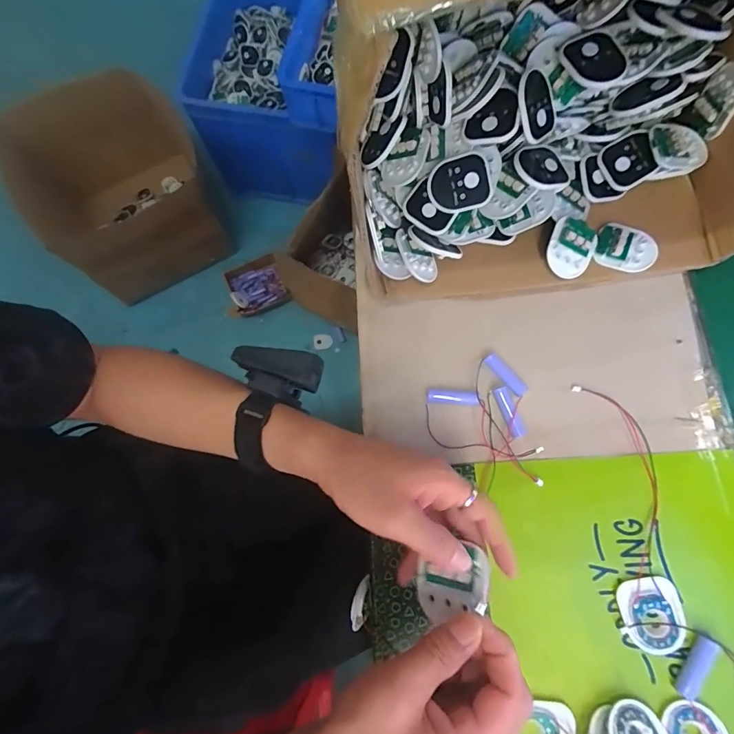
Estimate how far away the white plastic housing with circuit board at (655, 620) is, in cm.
34.0
